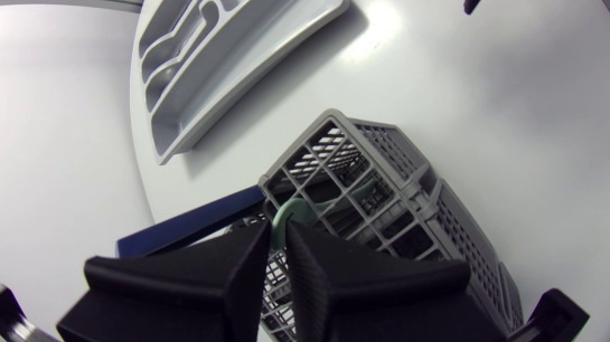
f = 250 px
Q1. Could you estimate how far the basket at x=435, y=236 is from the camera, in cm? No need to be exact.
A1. 9 cm

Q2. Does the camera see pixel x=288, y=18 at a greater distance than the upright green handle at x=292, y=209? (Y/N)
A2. Y

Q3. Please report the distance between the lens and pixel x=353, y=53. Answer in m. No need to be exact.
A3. 0.22 m

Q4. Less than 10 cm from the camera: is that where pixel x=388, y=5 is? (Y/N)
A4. N

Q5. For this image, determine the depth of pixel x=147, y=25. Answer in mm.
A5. 360 mm

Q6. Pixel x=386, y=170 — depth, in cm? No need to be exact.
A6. 10 cm

